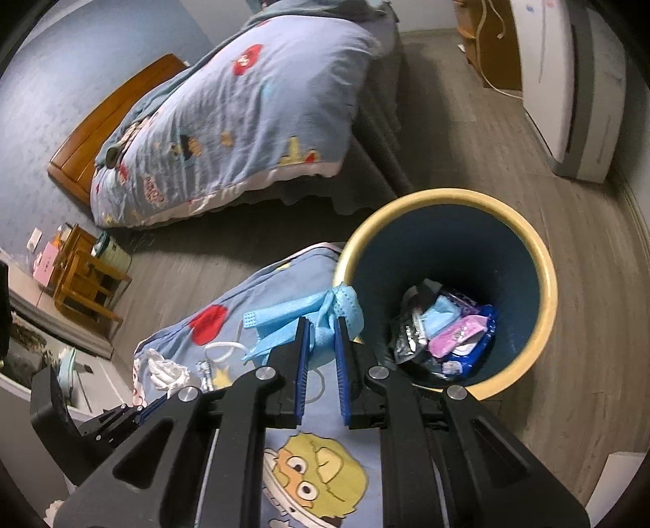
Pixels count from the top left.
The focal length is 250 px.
### Are the camera and the blue face mask at 325,312 separated by more than 3.4 inches?
yes

### What's the as-the-crow-flies distance from the blue face mask at 325,312 to the surface at 144,365, in inches? Just the number.
19.7

### Looking at this photo, would you say the surface at 471,112 is nearer to the camera than the surface at 293,195?
no

### Camera distance of the surface at 184,342, in inches? Just the number.
15.2

### How far is the surface at 144,365 from me, looking through this camera, in inches? Just the number.
15.8

### Tell me how far into the scene the surface at 317,105 sits, measured from the camera. Measure in inches. Just the number.
10.3

### Depth to the surface at 132,297, please. Measure in inches. Just the number.
42.9

### Say the depth of the surface at 484,85. Measure in inches. Just the number.
30.6

